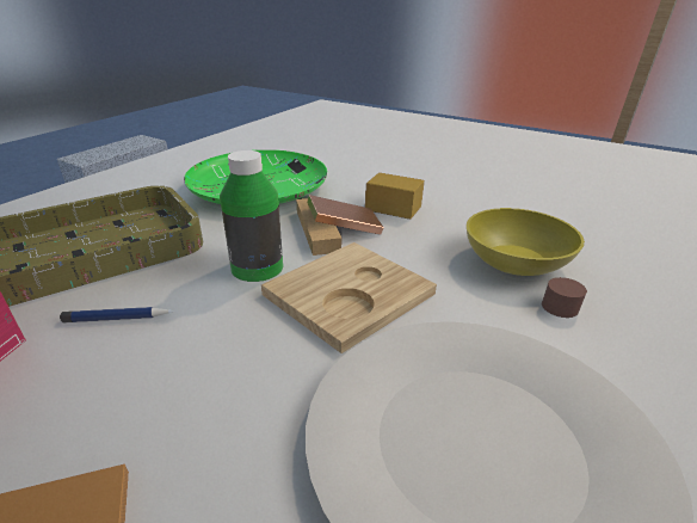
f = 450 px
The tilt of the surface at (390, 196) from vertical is 0°.
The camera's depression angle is 31°.
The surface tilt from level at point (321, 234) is 2°.
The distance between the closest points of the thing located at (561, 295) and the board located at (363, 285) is 99 millimeters.
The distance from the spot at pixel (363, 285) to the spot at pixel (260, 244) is 107 millimeters.
